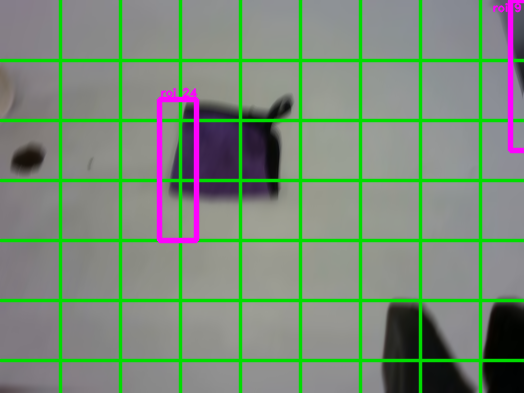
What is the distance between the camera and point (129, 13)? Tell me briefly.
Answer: Maybe 69.0 cm.
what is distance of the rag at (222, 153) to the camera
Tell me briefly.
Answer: The camera is 55.3 cm from the rag at (222, 153).
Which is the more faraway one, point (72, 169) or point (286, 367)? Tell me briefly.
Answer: Point (72, 169) is farther.
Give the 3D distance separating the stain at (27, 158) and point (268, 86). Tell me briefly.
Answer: Around 29.4 cm, point to point.
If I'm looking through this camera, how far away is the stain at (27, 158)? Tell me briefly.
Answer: About 56.2 cm.
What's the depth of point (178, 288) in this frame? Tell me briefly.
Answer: That's 48.5 cm.
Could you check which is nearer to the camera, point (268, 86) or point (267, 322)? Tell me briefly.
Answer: Closer: point (267, 322)
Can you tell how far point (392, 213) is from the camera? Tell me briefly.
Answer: 53.4 cm from the camera.
